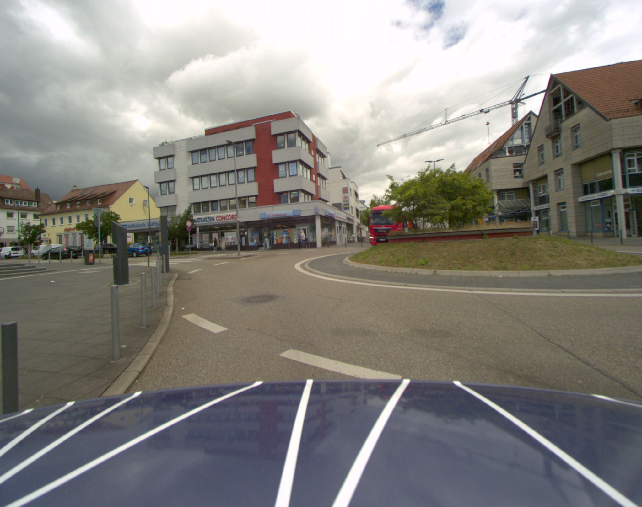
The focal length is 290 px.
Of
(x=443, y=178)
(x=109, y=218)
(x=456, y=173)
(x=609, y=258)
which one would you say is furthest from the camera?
(x=109, y=218)

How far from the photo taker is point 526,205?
118 ft

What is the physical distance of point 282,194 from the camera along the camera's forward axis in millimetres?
36986

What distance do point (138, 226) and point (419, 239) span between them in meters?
38.0

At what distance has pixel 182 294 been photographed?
882 cm

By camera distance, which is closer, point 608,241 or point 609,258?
point 609,258

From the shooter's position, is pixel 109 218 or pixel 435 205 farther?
pixel 109 218

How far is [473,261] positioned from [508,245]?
7.32 feet

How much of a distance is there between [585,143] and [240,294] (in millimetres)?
32353

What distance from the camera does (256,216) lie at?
3251cm

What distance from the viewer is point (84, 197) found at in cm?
4908

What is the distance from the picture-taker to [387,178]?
14.7 m

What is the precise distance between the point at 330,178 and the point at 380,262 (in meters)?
43.8

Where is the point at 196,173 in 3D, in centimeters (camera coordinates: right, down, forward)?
(-1701, -1101, 3785)

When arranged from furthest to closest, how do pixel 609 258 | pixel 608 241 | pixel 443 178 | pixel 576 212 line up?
pixel 576 212
pixel 608 241
pixel 443 178
pixel 609 258

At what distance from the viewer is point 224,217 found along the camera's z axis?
33.6 metres

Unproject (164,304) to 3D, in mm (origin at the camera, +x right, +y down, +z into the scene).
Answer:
(-4003, 1287, 7217)

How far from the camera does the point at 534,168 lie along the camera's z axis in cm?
3369

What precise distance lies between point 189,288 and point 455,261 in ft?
30.8

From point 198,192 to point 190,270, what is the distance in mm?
26583

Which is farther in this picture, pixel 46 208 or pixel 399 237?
pixel 46 208

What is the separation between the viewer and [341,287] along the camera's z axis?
28.8 ft

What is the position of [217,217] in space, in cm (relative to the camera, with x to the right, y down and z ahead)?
(-1261, -435, 3395)
